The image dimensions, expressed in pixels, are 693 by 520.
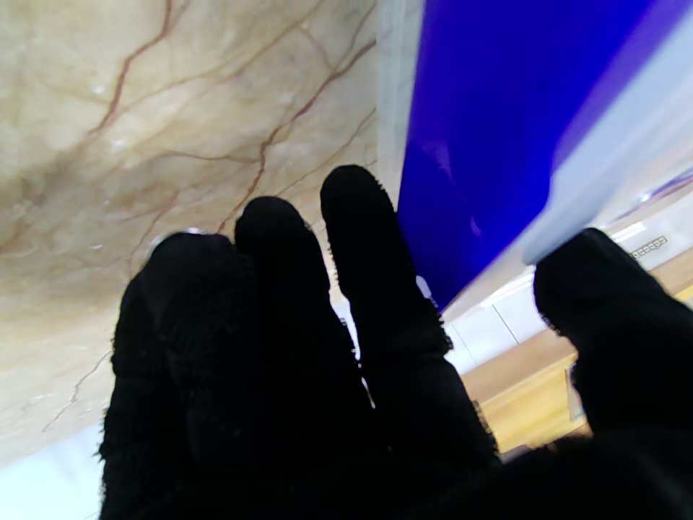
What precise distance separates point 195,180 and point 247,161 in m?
0.02

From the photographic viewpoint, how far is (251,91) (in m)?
0.11

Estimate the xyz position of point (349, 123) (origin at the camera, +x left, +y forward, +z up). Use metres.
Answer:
(-0.001, 0.145, 0.050)

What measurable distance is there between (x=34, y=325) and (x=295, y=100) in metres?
0.15

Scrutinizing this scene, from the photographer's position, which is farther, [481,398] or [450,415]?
[481,398]

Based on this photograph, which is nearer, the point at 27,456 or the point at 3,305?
the point at 3,305

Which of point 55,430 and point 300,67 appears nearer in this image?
point 300,67

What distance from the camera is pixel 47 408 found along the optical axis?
0.910 ft

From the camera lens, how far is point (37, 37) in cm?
7.5

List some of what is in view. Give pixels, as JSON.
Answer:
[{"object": "blue latch", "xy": [478, 144]}]

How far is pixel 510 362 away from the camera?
40.7 cm

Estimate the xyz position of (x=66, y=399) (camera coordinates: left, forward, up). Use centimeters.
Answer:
(20.4, 28.1, -10.1)

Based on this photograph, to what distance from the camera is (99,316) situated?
0.624 ft

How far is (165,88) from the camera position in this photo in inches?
3.83

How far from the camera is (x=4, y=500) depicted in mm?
375

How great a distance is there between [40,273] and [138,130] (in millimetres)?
75

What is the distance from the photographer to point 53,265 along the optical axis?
13.8 centimetres
